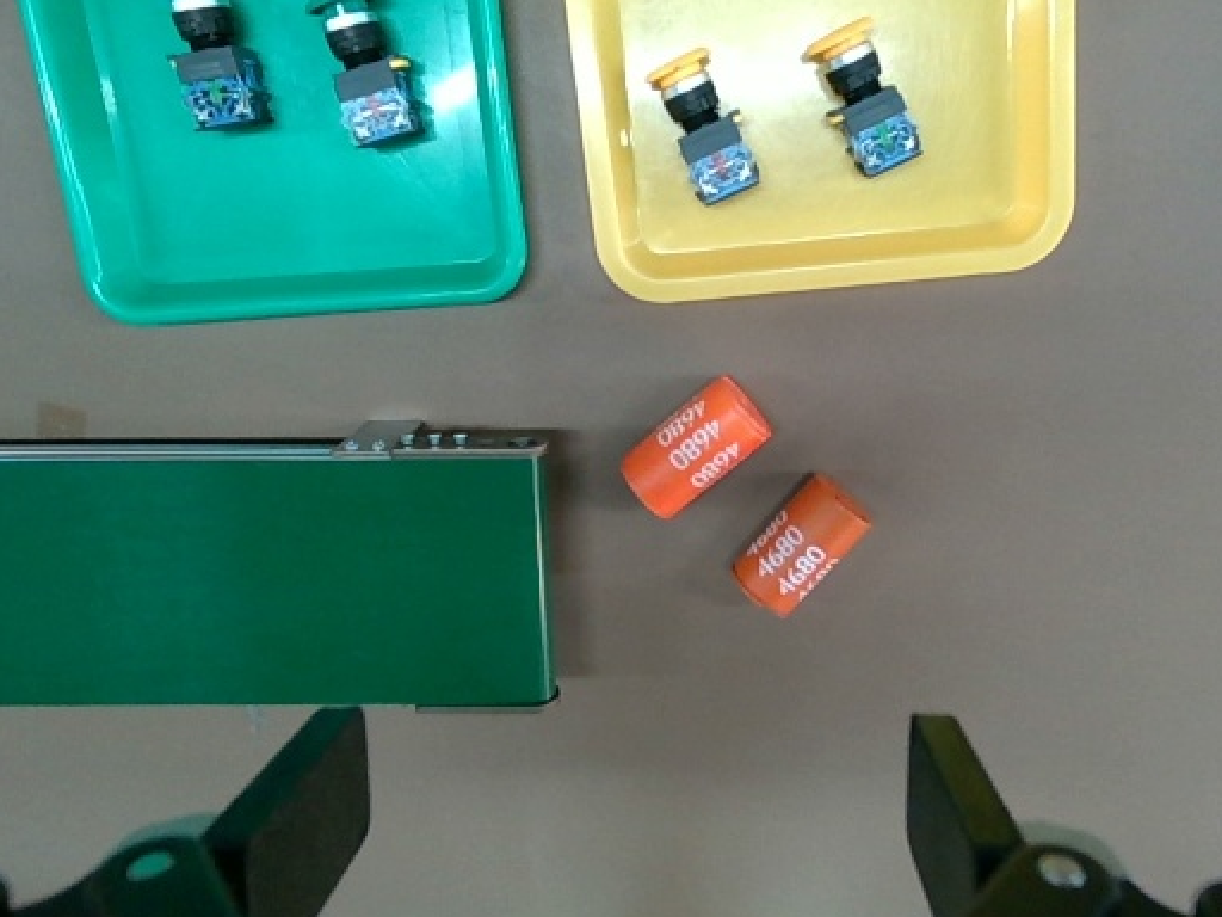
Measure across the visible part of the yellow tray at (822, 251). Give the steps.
Physical size: about 26.9 cm
Edge pixels: (574, 63), (1075, 63)
Apparent size = 1075 - 574 = 501 px
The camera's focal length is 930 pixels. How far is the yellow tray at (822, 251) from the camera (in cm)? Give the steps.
Distance = focal length * physical size / apparent size = 930 * 26.9 / 501 = 49.9 cm
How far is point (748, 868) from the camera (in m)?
0.64
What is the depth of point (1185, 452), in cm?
56.8
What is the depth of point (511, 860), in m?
0.64
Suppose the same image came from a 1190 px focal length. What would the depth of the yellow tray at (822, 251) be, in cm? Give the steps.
Distance = focal length * physical size / apparent size = 1190 * 26.9 / 501 = 63.9 cm
